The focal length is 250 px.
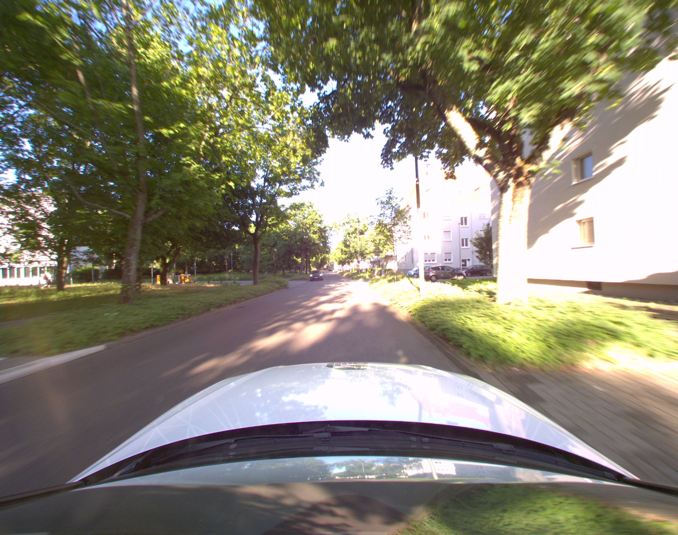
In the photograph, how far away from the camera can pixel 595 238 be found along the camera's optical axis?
1028cm

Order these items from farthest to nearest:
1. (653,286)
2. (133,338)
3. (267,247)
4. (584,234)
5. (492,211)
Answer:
(267,247) > (492,211) > (584,234) > (653,286) > (133,338)

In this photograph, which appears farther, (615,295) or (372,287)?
(372,287)

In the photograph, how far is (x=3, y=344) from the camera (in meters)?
4.98

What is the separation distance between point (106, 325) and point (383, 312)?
7.53m

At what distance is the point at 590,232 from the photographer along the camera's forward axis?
35.1 ft

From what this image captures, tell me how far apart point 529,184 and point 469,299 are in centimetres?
256

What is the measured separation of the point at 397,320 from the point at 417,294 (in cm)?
187

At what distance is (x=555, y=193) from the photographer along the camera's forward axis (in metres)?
12.0

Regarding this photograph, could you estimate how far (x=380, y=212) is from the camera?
16.7 metres

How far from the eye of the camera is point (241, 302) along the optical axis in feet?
41.4

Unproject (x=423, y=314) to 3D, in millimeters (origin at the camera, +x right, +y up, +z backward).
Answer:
(2030, -1226, -6448)

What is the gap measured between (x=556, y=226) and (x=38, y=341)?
18060 millimetres

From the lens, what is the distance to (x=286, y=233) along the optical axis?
4035 centimetres

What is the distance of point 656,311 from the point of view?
21.0ft

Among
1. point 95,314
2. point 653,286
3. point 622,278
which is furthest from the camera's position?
point 622,278

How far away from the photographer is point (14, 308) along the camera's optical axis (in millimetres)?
10141

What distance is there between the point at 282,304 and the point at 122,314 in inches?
220

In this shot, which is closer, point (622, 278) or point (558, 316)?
point (558, 316)

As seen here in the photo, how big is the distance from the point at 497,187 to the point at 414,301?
3.78 meters

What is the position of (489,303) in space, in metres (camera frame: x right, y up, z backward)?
(2.93, -0.75, -5.12)

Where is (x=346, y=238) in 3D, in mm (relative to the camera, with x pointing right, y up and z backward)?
(582, 5611, -53068)

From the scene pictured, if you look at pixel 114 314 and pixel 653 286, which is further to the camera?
pixel 653 286
